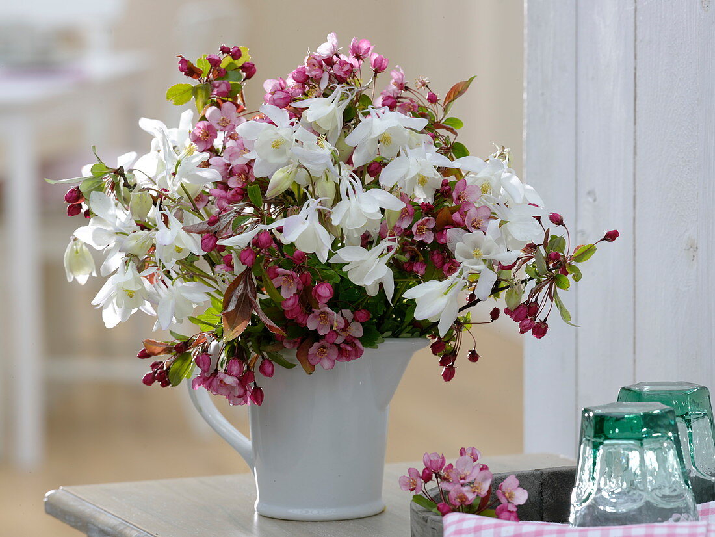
Going straight from the green glass tumbler at (630,467) to the white jug base at (321,512) covers thirty-seven centimetres.
Between the green glass tumbler at (630,467) and the white jug base at (321,512), the more distant from the lens is the white jug base.
The camera is separated from the spot at (337,88) by one hundred twenty-six centimetres.
Checking the spot at (573,167) against the jug handle at (221,423), the farther from the camera turns out to be the spot at (573,167).
The photo places the white ceramic jug at (320,435) at a depth of one hundred thirty-four centimetres.
Relative to the camera, the spot at (685,112) sits at a depth of one hundred forty-seven centimetres.
